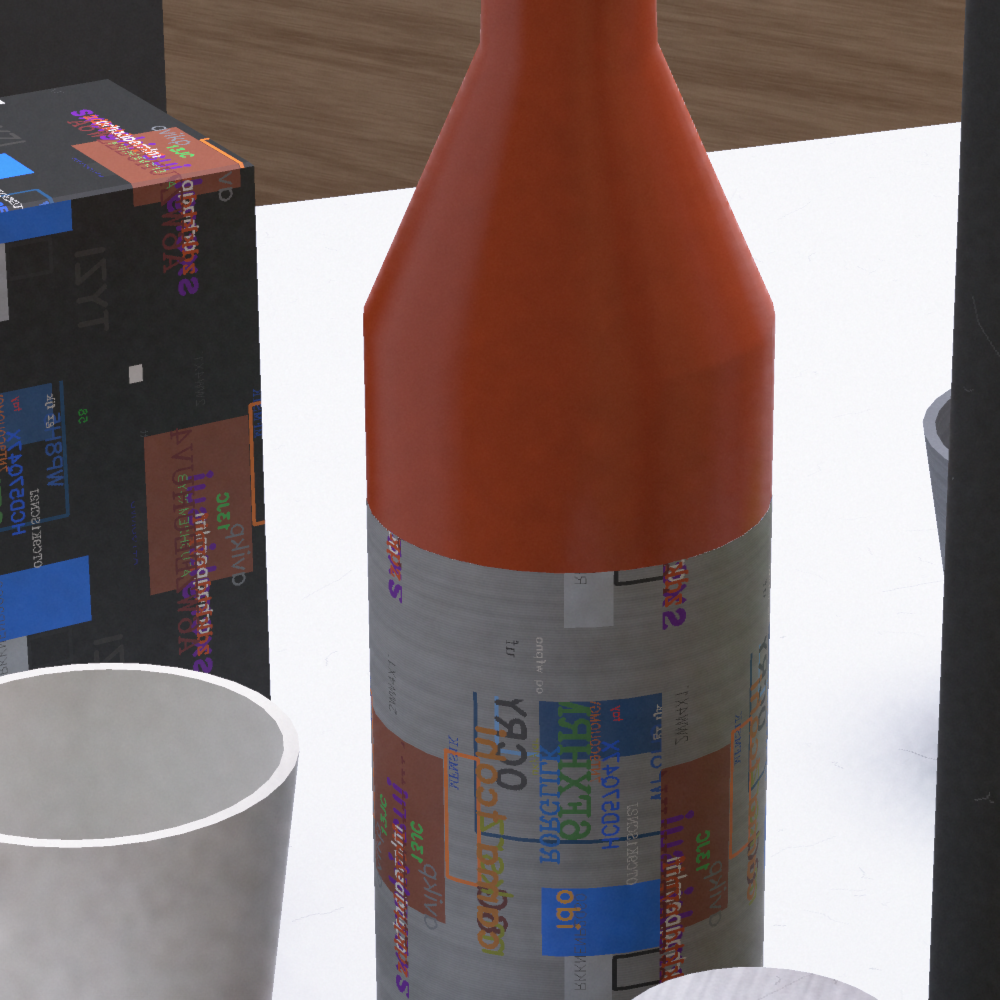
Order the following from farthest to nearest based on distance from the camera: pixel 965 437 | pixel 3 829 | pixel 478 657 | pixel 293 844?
1. pixel 293 844
2. pixel 3 829
3. pixel 478 657
4. pixel 965 437

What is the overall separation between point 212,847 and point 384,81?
2.949 metres

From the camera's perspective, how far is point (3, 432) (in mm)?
857

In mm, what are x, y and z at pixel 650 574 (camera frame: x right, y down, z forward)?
(27, 13, 754)

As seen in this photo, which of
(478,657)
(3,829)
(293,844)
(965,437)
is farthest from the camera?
(293,844)

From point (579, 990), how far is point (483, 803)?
1.64 inches

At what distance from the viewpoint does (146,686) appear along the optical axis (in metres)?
0.844

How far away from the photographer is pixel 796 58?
3.472m

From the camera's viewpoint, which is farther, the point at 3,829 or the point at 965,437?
the point at 3,829

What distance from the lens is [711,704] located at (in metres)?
0.772

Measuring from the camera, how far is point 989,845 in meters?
0.699

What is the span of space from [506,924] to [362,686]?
28.4 cm

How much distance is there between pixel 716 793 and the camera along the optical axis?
0.781 meters

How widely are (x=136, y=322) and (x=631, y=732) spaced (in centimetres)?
16.1

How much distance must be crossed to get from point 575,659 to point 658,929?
0.060 meters

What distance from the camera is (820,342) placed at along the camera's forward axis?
1285 mm

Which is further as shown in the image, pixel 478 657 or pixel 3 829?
pixel 3 829

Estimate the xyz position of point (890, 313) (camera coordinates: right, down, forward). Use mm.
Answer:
(122, -58, 1308)

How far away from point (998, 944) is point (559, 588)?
0.105m

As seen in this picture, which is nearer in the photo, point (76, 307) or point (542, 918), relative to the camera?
point (542, 918)

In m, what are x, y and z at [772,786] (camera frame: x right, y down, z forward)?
(0.065, 0.069, 1.007)

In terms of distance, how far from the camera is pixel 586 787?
2.519 ft

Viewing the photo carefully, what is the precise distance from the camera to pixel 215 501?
0.889 meters
